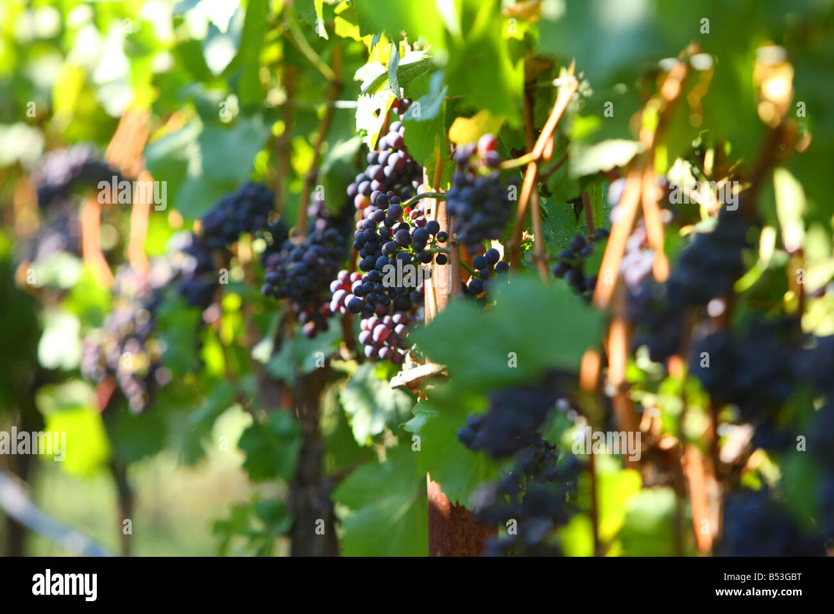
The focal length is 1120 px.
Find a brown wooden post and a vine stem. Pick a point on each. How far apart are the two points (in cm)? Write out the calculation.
Brown wooden post: at (441, 508), depth: about 91.1 cm
Vine stem: at (534, 164), depth: about 71.5 cm
Gap across the image: about 26.2 cm
Depth gap = 91.1 - 71.5 = 19.6 cm
Total distance = sqrt(gap across the image^2 + depth gap^2) = sqrt(26.2^2 + 19.6^2) = 32.7 cm
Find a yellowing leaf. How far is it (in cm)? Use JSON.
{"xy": [474, 127], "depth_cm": 74.0}
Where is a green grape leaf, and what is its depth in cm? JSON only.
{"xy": [447, 443], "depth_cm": 85.0}
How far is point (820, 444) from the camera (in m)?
0.553
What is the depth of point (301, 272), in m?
1.088
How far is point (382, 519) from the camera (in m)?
1.038
